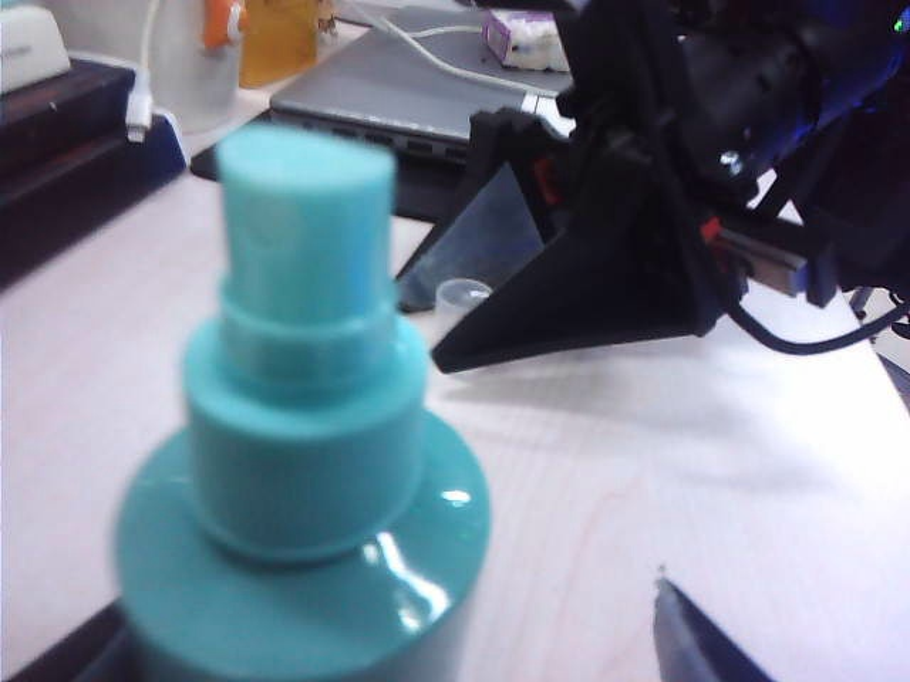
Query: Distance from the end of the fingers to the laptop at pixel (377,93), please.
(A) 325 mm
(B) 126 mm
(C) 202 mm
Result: (A)
